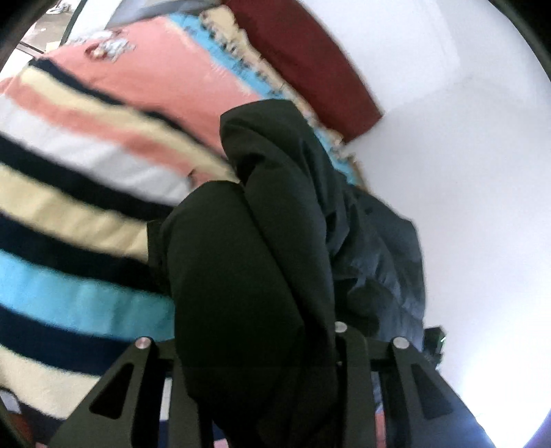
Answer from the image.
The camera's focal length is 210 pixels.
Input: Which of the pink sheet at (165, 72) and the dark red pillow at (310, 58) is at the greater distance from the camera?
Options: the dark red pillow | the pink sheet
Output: the dark red pillow
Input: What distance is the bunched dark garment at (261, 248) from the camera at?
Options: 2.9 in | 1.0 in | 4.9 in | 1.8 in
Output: 2.9 in
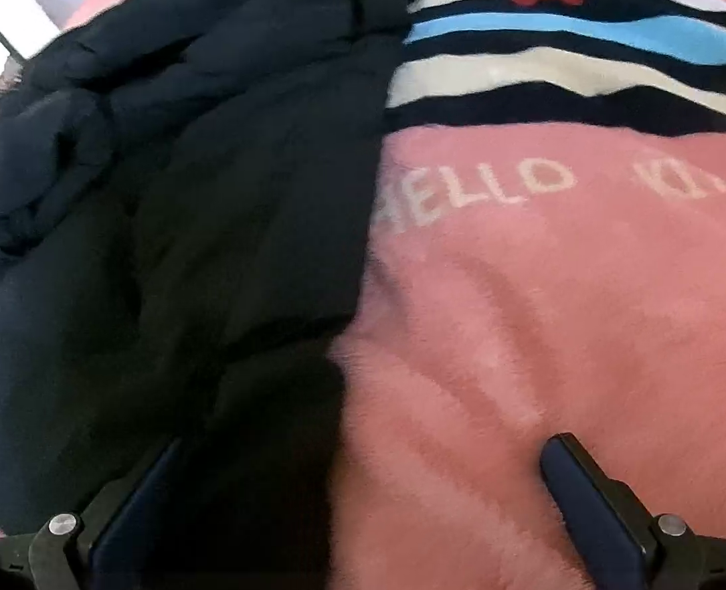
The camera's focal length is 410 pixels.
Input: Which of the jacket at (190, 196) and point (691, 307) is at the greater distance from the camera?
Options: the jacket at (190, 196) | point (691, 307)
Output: the jacket at (190, 196)
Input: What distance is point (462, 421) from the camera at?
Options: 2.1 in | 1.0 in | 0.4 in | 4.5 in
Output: 4.5 in
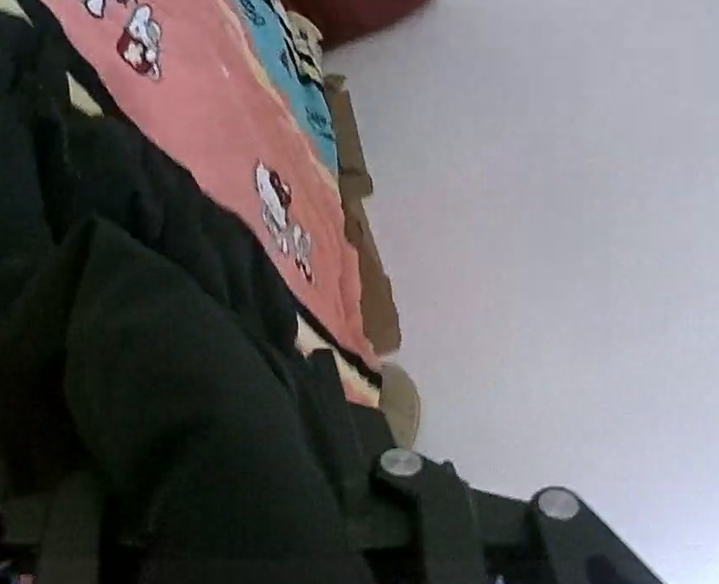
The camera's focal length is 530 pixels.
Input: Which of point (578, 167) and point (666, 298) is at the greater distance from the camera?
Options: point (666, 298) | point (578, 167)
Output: point (578, 167)
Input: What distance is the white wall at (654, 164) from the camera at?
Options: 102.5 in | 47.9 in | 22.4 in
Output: 47.9 in
